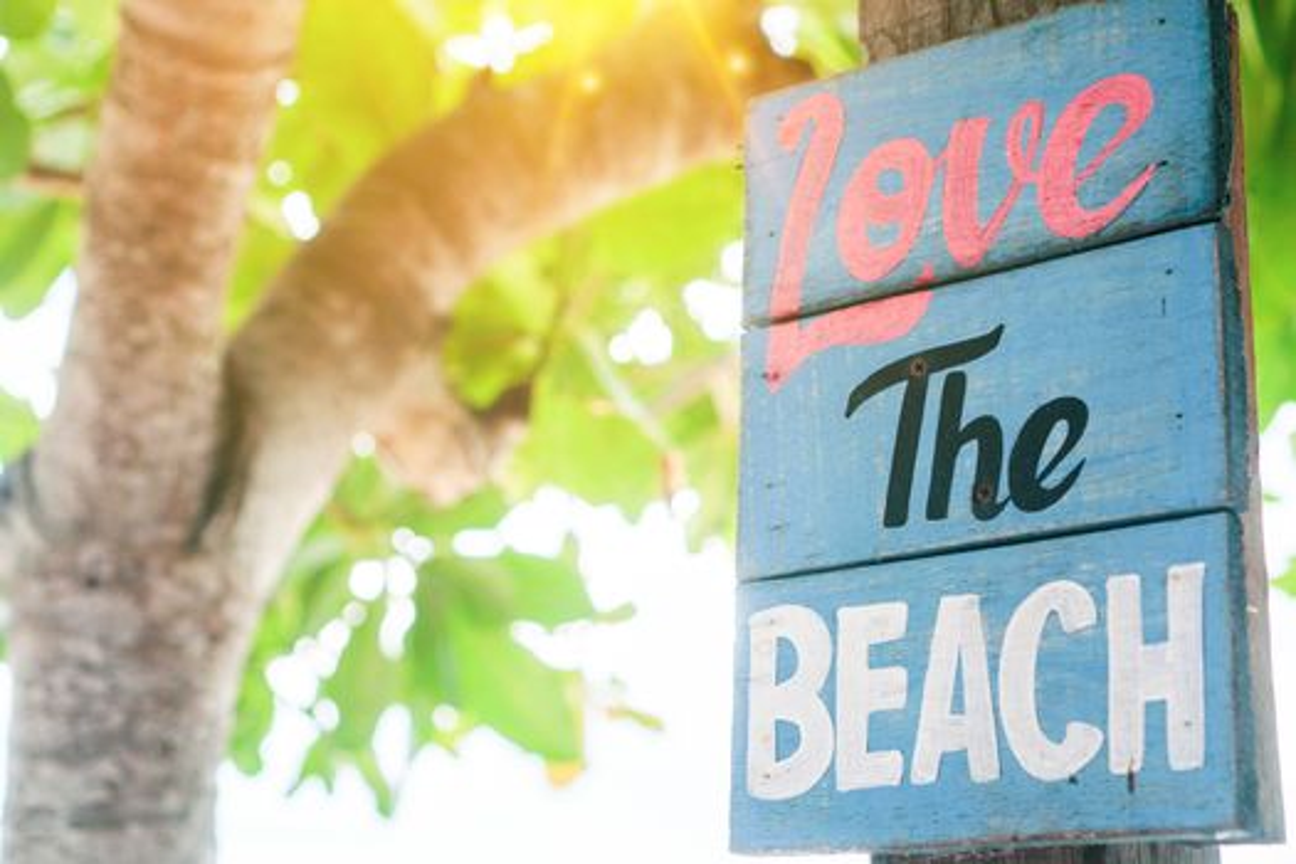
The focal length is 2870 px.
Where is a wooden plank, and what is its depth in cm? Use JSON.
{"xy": [1003, 697], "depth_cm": 161.1}
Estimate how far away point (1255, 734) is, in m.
1.55
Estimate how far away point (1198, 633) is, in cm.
155.5
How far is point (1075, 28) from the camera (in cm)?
173.2
